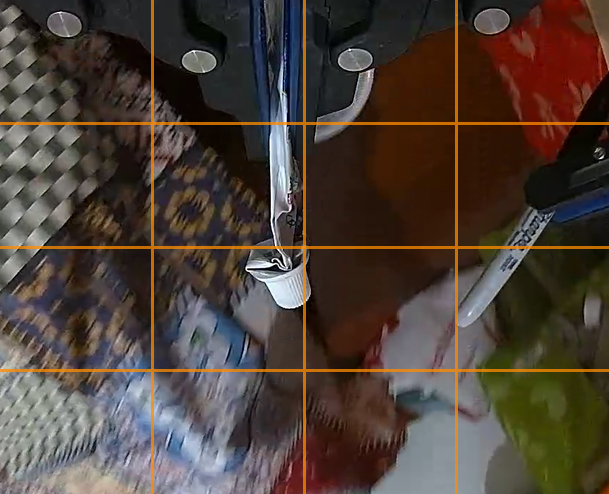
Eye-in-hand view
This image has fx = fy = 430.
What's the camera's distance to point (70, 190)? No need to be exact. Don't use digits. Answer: two hundred eighty-five millimetres
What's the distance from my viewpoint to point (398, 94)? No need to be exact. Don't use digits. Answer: seven hundred fourteen millimetres
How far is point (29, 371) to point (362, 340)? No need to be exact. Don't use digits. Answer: eight hundred six millimetres
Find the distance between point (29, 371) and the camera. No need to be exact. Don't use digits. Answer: three hundred eight millimetres
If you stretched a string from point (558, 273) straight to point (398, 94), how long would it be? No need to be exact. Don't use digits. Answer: four hundred forty-eight millimetres
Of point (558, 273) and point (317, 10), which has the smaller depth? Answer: point (317, 10)
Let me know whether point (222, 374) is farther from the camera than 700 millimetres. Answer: no
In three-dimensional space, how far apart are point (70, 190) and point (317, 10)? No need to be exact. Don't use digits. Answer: two hundred seventy-eight millimetres
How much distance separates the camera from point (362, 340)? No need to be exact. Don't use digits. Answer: one thousand twelve millimetres
